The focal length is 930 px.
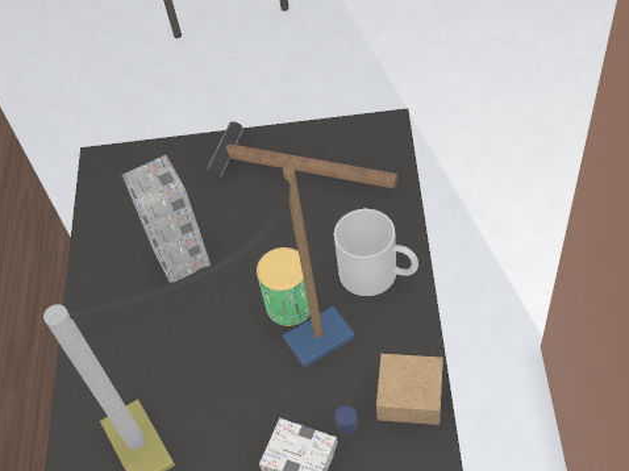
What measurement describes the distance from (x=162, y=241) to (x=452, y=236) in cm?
137.1

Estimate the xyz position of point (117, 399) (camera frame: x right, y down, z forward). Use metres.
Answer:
(-0.255, 0.212, 1.182)

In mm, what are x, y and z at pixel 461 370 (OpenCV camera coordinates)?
(372, 342, 2368)

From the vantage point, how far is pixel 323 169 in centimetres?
154.8

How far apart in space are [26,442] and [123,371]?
0.926 feet

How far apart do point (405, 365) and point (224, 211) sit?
435 millimetres

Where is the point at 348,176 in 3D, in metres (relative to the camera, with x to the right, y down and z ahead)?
(0.055, -0.096, 1.540)

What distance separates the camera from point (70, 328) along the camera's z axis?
1026 millimetres

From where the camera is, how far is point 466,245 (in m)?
2.590

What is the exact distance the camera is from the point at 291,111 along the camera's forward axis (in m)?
2.952

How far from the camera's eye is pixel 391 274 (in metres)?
1.406

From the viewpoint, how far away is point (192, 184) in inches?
62.42

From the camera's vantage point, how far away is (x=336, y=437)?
1259mm

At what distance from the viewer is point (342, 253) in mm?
1352

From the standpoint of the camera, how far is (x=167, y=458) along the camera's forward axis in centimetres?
127.7
